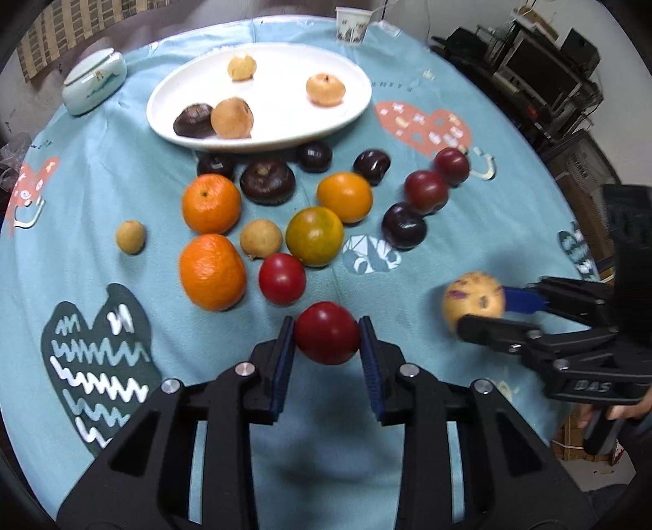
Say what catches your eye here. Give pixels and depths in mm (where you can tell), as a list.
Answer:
- greenish-yellow citrus [313, 236]: 152 mm
- pale lidded ceramic dish [94, 88]
- teal tablecloth [102, 175]
- paper cup [352, 25]
- white oval plate [350, 114]

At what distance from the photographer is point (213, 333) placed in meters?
0.146

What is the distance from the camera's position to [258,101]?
237 mm

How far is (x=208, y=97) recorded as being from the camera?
233mm

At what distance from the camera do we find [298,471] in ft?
0.382

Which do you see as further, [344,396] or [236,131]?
[236,131]

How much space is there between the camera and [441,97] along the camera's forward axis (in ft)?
1.017

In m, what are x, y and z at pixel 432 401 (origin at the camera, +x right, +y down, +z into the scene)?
(0.032, 0.042, 0.060)

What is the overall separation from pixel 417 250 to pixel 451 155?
0.108m

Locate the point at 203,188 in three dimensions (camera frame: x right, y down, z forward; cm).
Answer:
(-8.3, -4.8, 15.2)

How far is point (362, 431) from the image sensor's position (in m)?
0.134

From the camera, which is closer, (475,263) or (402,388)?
(402,388)

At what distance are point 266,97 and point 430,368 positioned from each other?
1.031 ft

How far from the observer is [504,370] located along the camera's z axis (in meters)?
0.162

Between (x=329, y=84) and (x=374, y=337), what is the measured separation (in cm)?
25.1

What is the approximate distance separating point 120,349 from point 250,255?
124 millimetres

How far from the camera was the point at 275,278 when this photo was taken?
14.4 centimetres

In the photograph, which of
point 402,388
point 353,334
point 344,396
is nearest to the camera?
point 402,388
